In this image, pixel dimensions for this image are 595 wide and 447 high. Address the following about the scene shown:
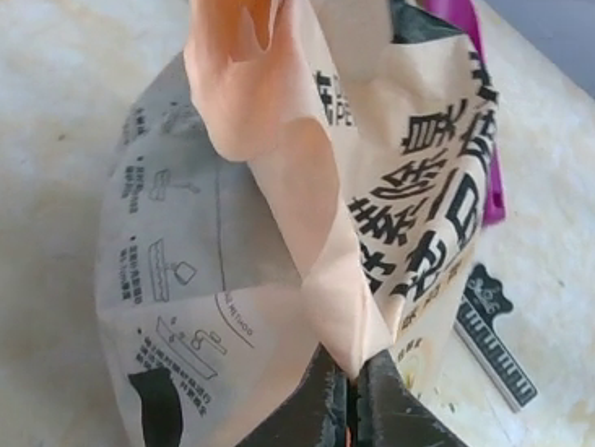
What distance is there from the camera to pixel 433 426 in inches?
3.53

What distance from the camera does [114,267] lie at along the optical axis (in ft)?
0.694

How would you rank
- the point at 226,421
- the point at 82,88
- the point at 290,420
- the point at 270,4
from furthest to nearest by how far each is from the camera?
the point at 82,88
the point at 226,421
the point at 270,4
the point at 290,420

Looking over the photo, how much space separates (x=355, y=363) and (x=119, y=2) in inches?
14.64

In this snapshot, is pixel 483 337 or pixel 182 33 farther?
pixel 182 33

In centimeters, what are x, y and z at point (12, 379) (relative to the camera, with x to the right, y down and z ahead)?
(-12.3, 6.8, 28.0)

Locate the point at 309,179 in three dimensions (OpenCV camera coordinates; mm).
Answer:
(3, -10, 146)

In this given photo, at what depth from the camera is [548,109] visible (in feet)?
2.014

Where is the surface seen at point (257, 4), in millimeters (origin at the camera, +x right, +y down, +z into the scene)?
(-9, -53, 160)

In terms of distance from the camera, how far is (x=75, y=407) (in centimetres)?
28.5

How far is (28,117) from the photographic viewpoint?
354 millimetres

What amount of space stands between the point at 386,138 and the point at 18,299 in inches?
7.64

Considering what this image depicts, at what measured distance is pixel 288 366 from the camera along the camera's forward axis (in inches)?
6.43

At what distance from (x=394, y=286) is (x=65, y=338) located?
0.198 meters

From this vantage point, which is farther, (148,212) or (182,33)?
(182,33)

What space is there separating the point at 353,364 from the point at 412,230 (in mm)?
58

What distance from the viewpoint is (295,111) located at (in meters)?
0.148

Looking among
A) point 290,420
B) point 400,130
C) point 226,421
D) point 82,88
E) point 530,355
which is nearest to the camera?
point 290,420

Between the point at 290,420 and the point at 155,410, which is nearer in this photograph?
the point at 290,420

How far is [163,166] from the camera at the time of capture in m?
0.213

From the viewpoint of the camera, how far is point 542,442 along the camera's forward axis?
39.0 centimetres

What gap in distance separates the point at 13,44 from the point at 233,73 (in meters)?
0.266

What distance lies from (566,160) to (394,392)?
0.541m
